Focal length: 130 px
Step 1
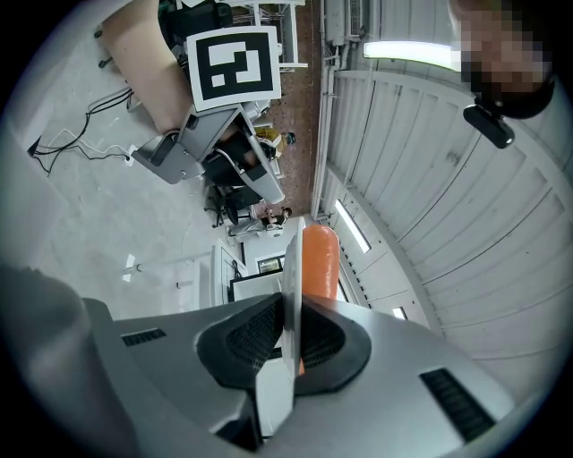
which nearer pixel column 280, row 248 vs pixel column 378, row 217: Pixel column 378, row 217.
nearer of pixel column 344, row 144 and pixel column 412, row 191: Pixel column 412, row 191.
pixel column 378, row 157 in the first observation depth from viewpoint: 1.70 m.
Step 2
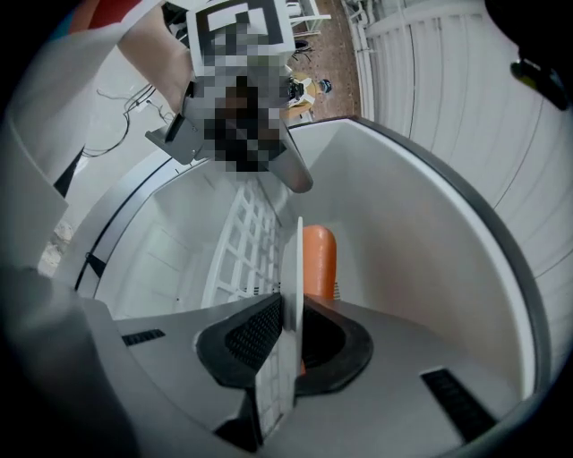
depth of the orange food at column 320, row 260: 0.12 m.
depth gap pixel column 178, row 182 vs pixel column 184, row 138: 0.11 m.
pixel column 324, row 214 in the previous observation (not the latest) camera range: 4.40 m.
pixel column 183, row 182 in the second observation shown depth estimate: 0.21 m.
